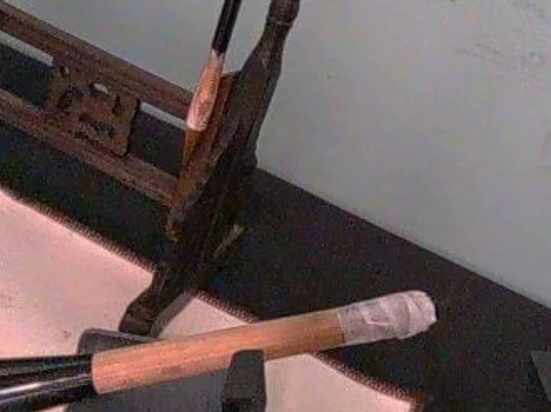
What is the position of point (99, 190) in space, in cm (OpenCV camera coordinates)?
(-10.3, -1.0, 40.8)

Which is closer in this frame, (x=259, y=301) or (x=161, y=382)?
(x=161, y=382)

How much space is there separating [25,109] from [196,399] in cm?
18.4

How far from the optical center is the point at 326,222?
1.506 feet

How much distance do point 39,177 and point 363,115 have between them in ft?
0.686

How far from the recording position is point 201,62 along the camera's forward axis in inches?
19.25

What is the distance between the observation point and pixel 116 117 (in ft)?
1.083

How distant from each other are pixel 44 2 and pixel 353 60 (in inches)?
9.82

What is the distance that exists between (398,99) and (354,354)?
178 millimetres

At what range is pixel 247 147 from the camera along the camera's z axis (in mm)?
309

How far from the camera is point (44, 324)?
320 millimetres

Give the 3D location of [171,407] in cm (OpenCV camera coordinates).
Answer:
(-3.6, 7.1, 24.5)

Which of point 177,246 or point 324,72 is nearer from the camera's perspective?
point 177,246

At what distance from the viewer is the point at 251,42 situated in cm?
46.7

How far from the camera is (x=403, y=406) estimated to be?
330mm

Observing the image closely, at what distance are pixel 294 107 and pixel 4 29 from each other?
202mm

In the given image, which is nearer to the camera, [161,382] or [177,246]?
[161,382]

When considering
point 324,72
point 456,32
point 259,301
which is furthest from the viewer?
point 324,72

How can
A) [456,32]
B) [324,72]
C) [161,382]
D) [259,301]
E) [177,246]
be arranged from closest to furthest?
[161,382]
[177,246]
[259,301]
[456,32]
[324,72]

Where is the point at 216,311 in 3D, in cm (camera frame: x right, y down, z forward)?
(-3.0, 5.4, 35.4)

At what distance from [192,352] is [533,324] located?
280 millimetres

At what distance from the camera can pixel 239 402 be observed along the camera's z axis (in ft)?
0.495

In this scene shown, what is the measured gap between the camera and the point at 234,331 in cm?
23.1
